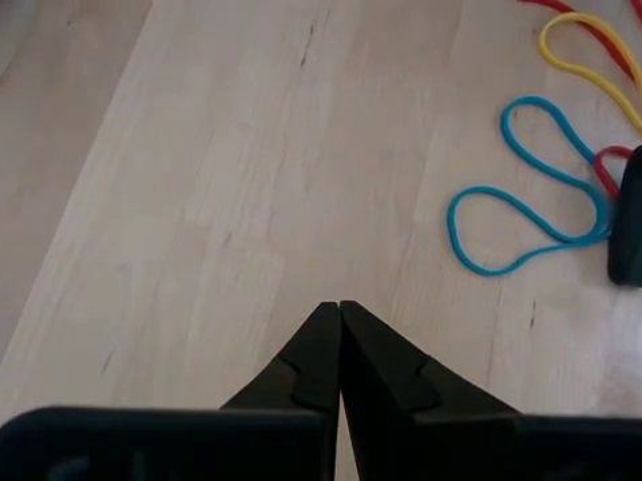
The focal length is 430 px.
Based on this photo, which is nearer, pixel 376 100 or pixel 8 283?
pixel 8 283

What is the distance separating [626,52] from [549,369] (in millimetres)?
162

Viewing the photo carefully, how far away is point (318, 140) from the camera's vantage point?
0.19 metres

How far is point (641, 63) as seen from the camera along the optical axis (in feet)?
0.76

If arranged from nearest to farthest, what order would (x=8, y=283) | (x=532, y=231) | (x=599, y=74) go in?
(x=8, y=283) → (x=532, y=231) → (x=599, y=74)

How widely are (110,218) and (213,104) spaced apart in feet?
0.22

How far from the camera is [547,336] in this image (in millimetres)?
191

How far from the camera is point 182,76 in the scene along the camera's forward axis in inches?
7.44

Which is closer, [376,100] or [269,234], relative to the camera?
[269,234]

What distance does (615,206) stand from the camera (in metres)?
0.20

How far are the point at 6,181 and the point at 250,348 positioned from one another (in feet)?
0.40

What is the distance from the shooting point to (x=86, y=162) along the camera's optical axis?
0.17 metres

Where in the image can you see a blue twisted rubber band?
(537, 218)

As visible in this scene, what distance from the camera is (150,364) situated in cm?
16.1

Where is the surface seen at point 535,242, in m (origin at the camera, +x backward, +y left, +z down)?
(-0.199, -0.094, 0.001)

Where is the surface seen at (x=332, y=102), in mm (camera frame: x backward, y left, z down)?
(-198, -5, -63)

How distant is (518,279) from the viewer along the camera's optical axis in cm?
19.4

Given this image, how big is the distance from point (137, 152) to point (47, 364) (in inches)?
3.59
